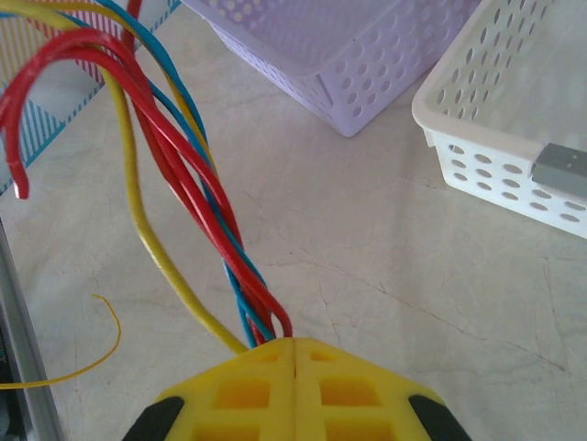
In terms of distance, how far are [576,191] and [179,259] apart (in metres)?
0.28

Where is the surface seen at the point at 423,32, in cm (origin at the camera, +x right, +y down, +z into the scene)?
(9.7, -13.7, 25.9)

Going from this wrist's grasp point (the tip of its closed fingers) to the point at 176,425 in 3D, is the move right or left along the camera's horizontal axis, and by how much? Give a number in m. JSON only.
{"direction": "left", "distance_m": 0.019}

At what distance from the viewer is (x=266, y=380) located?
7.1cm

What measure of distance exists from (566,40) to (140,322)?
1.272 feet

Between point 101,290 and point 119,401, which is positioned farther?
point 101,290

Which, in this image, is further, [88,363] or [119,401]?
[88,363]

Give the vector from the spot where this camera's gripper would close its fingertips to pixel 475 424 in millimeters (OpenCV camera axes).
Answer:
(94, 68, 89)

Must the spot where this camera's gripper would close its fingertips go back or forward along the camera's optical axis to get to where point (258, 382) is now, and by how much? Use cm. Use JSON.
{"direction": "back", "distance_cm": 2.2}

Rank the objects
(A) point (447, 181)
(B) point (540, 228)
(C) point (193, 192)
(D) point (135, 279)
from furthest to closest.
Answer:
(D) point (135, 279), (A) point (447, 181), (B) point (540, 228), (C) point (193, 192)

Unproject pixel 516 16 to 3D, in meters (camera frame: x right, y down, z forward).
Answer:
(0.139, -0.125, 0.218)

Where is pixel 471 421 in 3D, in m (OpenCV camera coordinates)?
(0.094, 0.102, 0.183)

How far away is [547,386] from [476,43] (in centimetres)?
18.2

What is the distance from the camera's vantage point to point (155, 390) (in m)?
0.27

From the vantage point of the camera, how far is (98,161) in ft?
1.49

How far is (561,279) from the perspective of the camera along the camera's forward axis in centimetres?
19.3

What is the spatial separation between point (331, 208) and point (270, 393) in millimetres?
215

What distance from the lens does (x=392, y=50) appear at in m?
0.25

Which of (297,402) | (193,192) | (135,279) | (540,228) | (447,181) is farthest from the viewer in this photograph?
(135,279)

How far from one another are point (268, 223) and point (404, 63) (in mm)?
161

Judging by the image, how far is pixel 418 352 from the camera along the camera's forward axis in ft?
0.68

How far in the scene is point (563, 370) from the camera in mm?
177

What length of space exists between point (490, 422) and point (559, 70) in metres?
0.23

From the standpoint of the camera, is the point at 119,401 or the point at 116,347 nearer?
the point at 119,401

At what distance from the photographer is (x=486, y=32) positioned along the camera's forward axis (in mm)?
200

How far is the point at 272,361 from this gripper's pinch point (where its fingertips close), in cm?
1.5

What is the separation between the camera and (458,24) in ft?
0.90
